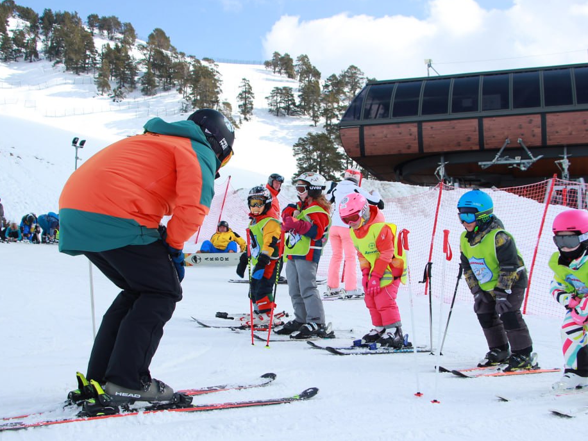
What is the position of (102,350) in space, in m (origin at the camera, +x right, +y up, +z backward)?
(-1.10, -0.75, -3.01)

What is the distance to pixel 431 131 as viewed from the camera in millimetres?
18646

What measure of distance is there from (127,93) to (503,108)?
7049 centimetres

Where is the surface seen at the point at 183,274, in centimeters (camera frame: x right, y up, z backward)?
(-68, -33, -320)

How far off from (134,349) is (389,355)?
267 cm

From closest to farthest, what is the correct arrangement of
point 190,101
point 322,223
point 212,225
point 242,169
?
point 322,223 → point 212,225 → point 242,169 → point 190,101

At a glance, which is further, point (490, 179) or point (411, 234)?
point (490, 179)

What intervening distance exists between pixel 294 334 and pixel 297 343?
362 millimetres

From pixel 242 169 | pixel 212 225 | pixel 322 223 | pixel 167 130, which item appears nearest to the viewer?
pixel 167 130

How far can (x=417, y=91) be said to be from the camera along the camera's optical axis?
19276mm

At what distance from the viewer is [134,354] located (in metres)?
2.85

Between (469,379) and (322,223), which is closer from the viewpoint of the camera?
(469,379)

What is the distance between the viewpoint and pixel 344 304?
8.79m

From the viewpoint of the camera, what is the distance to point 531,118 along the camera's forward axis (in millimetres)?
17747

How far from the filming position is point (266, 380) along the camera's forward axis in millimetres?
3633

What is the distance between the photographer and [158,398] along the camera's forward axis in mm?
2958

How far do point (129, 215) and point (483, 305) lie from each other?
3.03m

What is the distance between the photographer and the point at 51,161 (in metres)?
35.4

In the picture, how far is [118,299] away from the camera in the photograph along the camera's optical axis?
3100 millimetres

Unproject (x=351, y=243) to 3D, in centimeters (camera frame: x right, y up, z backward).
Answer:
(109, -44, -968)

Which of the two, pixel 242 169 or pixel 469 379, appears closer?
pixel 469 379

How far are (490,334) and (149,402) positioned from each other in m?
2.91

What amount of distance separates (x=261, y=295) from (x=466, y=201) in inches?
110
